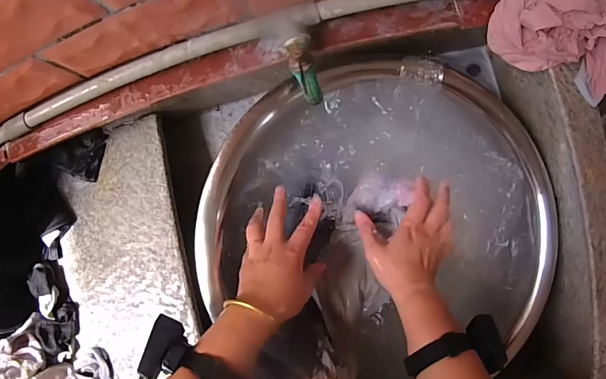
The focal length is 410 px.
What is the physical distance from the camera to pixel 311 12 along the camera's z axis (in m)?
0.390

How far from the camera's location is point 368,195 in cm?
54.2

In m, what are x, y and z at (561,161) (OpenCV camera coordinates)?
(0.336, -0.043, 0.457)

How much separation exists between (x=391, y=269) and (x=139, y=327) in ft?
1.087

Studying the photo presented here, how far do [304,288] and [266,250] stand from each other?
0.207ft

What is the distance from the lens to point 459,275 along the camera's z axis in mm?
547

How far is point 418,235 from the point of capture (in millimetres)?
491

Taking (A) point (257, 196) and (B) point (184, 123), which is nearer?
(A) point (257, 196)

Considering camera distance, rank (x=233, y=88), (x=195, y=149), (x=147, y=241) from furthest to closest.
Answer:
1. (x=195, y=149)
2. (x=233, y=88)
3. (x=147, y=241)

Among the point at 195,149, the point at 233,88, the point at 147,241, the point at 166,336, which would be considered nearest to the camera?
the point at 166,336

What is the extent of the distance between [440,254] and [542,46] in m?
0.284

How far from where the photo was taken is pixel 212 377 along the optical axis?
1.146 ft

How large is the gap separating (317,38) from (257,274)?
26.6cm

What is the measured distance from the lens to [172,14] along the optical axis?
34.7 cm

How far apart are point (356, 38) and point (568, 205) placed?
0.343 m

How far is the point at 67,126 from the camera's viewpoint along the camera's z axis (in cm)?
42.9

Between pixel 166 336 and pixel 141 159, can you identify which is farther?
pixel 141 159

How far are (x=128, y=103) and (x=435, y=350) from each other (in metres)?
0.439

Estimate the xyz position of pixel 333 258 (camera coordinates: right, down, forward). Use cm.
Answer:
(4.2, 9.2, 55.2)

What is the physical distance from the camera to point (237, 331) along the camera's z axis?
0.384 metres

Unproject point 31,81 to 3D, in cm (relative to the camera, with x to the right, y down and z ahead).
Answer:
(-28.4, -12.2, 35.6)

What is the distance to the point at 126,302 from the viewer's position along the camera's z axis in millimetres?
492

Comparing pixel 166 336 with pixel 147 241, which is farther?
pixel 147 241
